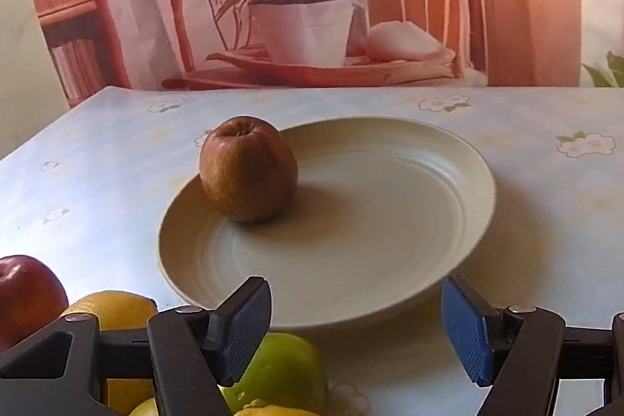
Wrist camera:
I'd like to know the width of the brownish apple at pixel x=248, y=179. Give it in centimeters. Best guess: 5.8 cm.
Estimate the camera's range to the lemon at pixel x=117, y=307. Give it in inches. I'd estimate 7.6 in.
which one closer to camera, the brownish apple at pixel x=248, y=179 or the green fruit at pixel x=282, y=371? the green fruit
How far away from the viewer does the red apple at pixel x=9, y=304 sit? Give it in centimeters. Around 20.3 cm.
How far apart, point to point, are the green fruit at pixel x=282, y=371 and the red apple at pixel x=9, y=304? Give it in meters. They're about 0.153 m apart.
